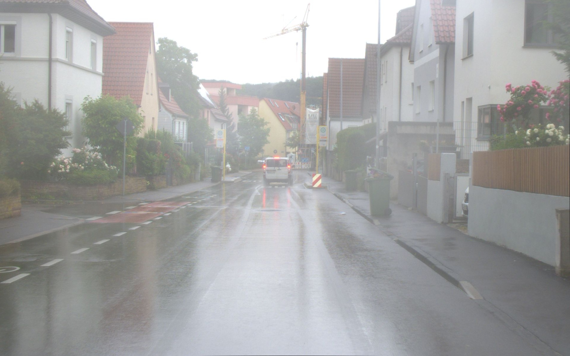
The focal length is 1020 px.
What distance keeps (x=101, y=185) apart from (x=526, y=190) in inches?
900

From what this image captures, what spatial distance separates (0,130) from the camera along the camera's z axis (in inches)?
871

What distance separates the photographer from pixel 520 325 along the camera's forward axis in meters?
9.49

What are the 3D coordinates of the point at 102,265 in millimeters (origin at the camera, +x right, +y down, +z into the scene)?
(-7374, 3696, 41630)

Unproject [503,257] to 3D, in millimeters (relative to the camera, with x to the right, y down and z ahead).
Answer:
(3365, 1265, 15557)

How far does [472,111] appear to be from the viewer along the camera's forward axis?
33.2m

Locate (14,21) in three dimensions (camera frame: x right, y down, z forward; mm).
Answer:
(-10162, -5751, 38419)

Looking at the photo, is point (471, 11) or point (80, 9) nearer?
point (471, 11)

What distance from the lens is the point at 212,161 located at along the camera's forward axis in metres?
70.3

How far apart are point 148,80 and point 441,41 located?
21680 mm

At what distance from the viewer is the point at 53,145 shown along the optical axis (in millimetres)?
36340

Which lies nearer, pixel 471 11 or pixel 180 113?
pixel 471 11

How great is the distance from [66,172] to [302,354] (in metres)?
28.7

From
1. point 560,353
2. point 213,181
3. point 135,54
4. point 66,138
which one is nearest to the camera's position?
point 560,353

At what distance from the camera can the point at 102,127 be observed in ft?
136

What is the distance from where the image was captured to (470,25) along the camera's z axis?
33.6 metres

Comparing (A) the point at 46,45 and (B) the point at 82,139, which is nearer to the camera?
(A) the point at 46,45

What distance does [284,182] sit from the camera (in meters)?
66.3

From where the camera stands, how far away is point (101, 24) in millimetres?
42796

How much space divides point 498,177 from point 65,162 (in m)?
21.6

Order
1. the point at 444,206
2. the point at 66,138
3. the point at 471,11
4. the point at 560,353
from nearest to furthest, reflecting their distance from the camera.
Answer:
the point at 560,353 < the point at 444,206 < the point at 471,11 < the point at 66,138

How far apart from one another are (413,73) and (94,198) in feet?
86.1

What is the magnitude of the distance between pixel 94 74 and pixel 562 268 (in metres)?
32.8
